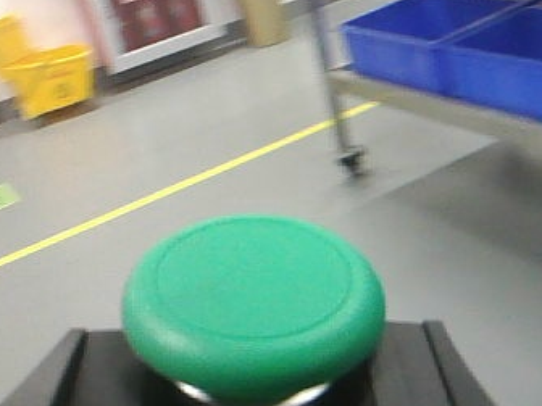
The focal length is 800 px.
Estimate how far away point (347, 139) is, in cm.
267.8
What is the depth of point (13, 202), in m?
3.232
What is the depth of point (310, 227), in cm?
11.2
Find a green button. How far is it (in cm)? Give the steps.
Position in the image: (252, 310)
Opposite edges: (123, 311), (383, 311)
Size in the image = 383 − 123 = 260 px
Real size ≈ 3.3 cm
Distance = focal length × real size ÷ size in the image = 800 × 3.3 ÷ 260 = 10.2 cm
